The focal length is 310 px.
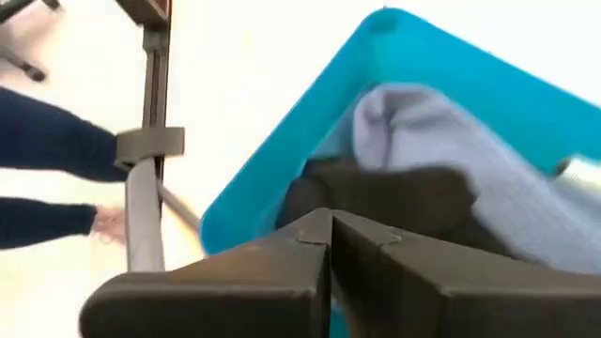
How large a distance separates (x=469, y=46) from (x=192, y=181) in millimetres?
210

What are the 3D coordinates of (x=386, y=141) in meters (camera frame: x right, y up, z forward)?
(0.060, 0.020, 0.213)

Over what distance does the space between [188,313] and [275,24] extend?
27.6 cm

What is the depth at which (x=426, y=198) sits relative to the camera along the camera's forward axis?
0.603ft

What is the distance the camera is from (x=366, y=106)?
21.1cm

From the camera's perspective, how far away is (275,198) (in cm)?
22.3

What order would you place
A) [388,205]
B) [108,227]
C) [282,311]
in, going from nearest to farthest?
1. [282,311]
2. [388,205]
3. [108,227]

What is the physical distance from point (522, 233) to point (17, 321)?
59.45 inches

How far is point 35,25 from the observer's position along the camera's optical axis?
142.8 cm

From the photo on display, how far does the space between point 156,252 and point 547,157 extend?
10.42 inches

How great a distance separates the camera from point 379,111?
0.695 feet

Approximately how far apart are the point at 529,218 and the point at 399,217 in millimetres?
70

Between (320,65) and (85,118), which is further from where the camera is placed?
(85,118)

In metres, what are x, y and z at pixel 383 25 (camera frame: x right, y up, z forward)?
(0.053, 0.093, 0.195)

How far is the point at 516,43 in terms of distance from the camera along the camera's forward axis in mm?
239

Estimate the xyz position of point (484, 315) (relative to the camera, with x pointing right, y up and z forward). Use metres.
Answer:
(0.024, -0.019, 0.040)

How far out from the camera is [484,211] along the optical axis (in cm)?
17.9

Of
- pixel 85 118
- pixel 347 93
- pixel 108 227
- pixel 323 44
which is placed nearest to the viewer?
pixel 347 93

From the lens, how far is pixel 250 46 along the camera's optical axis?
26.6 centimetres

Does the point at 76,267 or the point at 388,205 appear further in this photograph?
the point at 76,267

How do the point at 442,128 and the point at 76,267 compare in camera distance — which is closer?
the point at 442,128

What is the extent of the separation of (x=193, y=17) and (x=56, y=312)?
4.113 ft

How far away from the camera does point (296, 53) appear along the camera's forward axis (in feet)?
0.851
